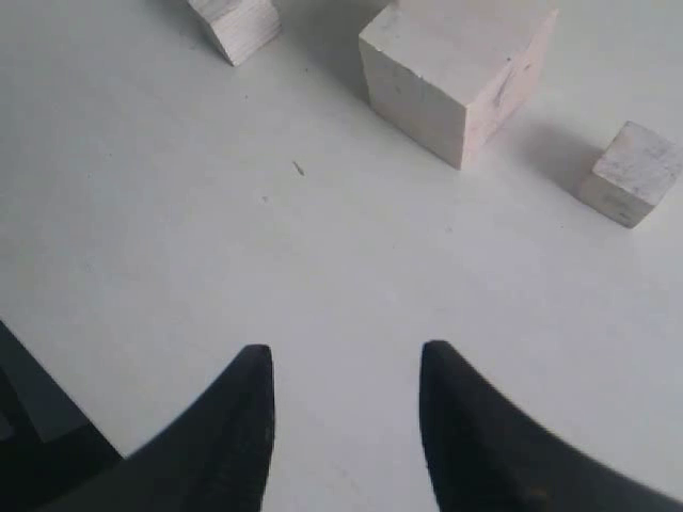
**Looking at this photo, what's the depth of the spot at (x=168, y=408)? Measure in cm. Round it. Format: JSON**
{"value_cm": 34}

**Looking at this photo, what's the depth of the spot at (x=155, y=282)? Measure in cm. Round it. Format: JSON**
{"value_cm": 37}

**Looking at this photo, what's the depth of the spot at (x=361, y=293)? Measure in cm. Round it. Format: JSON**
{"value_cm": 34}

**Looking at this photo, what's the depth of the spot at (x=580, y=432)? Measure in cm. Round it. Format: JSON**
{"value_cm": 29}

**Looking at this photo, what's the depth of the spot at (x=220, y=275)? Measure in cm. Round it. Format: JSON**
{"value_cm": 36}

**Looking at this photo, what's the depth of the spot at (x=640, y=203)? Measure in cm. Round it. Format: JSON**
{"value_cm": 29}

